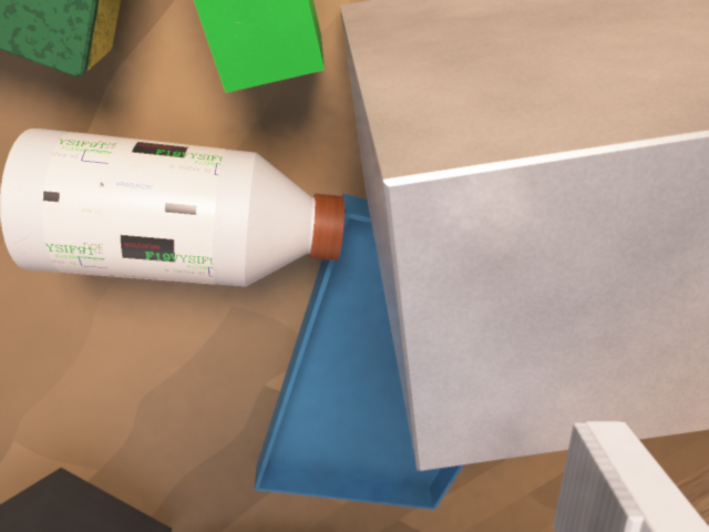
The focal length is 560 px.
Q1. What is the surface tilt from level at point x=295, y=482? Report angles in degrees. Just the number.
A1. 90

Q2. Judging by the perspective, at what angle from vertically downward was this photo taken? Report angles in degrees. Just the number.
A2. 35

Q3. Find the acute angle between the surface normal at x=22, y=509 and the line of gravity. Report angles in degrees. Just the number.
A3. 90

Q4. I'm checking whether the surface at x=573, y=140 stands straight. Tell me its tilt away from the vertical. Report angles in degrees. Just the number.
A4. 0

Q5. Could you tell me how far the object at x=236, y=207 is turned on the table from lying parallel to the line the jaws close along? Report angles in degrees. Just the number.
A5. 7

